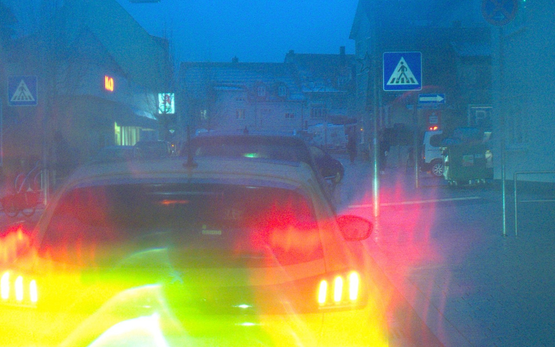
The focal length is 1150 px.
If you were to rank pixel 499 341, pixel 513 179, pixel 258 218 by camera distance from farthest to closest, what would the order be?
pixel 513 179 → pixel 499 341 → pixel 258 218

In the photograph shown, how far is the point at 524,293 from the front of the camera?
36.2ft

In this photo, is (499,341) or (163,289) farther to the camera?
(499,341)

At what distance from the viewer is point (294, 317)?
4290mm

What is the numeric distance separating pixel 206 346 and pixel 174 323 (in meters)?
0.14

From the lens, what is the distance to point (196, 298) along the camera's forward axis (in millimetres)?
4271

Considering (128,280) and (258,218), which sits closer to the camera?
(128,280)

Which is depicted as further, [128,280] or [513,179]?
[513,179]

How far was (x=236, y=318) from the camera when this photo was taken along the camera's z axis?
4256 millimetres

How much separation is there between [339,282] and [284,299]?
0.31 meters

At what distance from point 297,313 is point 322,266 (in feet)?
0.73

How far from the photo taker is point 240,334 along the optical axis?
14.0 ft

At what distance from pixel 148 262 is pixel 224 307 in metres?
0.37

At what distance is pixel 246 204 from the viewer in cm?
475

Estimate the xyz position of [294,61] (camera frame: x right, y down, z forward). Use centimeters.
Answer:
(33, -215, 2223)

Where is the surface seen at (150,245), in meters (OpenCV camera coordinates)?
(-0.49, 0.28, 4.48)

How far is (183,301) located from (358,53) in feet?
60.4

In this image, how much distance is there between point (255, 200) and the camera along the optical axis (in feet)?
15.6

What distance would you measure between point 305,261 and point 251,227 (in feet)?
0.84

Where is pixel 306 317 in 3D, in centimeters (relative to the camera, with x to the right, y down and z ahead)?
(11, 54, 430)

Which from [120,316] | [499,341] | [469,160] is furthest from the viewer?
[469,160]

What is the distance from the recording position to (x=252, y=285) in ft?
14.2

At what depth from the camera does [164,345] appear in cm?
427
